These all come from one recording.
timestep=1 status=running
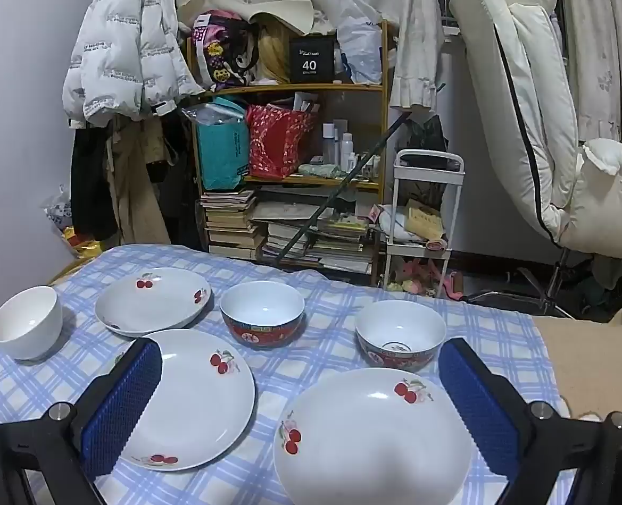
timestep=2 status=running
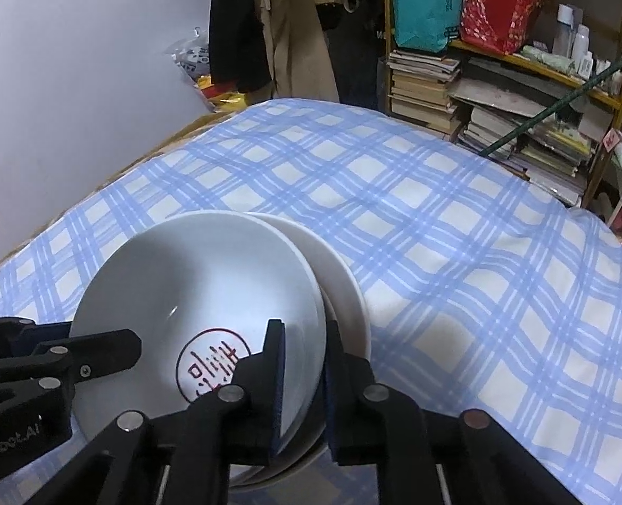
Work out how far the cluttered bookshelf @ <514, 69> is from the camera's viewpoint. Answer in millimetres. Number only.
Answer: 633
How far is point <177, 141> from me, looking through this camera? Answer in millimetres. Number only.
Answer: 424
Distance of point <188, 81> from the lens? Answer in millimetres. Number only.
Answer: 989
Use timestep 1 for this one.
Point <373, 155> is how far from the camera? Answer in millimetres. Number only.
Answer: 1056
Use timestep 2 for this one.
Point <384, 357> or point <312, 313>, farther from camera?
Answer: point <384, 357>
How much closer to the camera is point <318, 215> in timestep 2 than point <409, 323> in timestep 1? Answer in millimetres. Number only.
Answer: 158
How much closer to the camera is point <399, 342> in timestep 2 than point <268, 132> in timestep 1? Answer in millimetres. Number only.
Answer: 869
